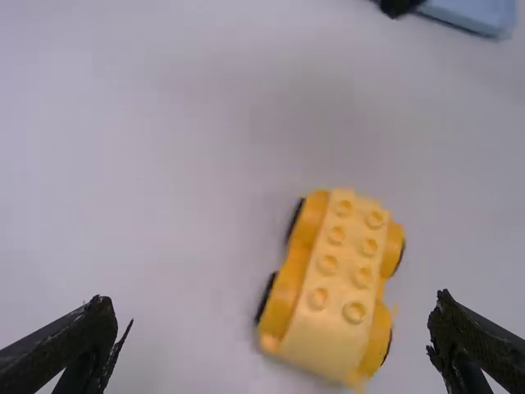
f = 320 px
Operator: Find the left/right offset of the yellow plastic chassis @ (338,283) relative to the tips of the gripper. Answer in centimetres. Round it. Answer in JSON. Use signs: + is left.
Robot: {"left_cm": -3}
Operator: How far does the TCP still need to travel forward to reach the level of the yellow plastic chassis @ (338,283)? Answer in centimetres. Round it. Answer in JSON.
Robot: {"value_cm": 4}
